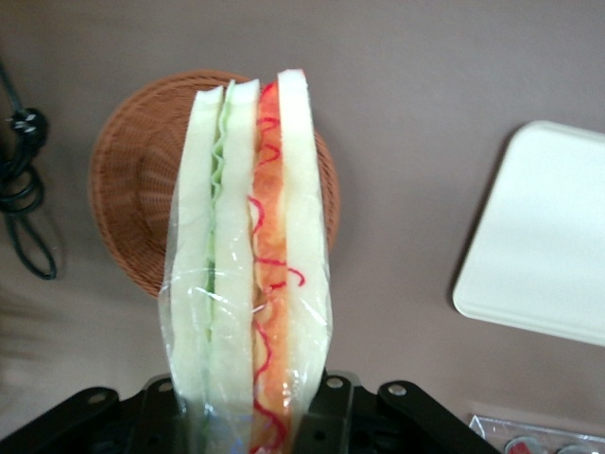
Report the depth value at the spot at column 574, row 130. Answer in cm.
Roughly 43 cm from the viewpoint.
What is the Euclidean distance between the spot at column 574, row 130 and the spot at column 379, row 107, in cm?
I'd say 23 cm.
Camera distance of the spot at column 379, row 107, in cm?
I'd say 44 cm.
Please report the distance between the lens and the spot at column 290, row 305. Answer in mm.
About 116 mm.
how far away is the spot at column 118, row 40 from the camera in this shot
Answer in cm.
The depth is 42 cm.
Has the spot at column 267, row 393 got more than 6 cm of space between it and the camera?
Yep
